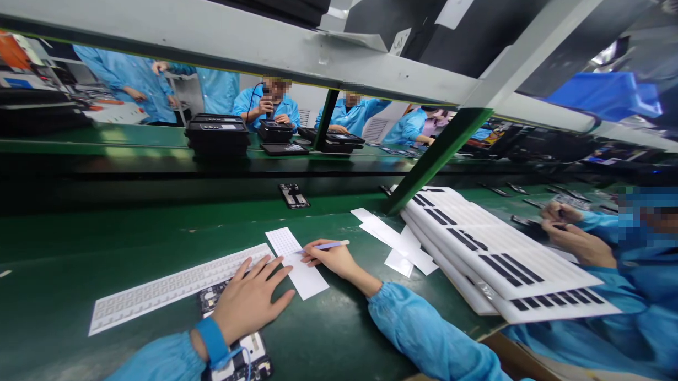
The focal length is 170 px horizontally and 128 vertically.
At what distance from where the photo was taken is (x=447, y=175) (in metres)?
2.182

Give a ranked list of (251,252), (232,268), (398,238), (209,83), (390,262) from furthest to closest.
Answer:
(209,83), (398,238), (390,262), (251,252), (232,268)

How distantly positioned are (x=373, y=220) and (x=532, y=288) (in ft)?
1.097

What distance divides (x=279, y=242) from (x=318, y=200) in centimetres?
26.6

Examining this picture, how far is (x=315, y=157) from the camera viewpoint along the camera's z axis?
3.472ft

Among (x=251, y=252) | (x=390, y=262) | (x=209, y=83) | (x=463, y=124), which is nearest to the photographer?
(x=251, y=252)

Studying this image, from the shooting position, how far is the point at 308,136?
3.660 ft

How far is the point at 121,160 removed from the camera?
82.3 cm

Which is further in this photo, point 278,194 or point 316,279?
point 278,194

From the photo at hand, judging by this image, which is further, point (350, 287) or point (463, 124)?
point (463, 124)

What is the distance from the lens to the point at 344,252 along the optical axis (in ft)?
1.184

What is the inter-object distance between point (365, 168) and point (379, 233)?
997mm

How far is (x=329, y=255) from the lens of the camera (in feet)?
1.118

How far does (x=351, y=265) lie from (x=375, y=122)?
313.4 centimetres

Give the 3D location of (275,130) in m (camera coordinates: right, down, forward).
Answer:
(-0.361, -0.447, 0.927)

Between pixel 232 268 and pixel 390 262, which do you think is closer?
pixel 232 268

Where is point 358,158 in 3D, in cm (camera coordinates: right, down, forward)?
(12.2, -29.7, 126.6)

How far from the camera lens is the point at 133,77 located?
101.9 cm

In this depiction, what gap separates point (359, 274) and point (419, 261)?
21.9 cm

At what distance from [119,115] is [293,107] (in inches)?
43.21

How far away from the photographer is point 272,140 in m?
0.956

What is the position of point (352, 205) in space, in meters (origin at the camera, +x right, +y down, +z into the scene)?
(0.040, 0.069, 0.625)

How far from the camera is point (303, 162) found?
1081 millimetres
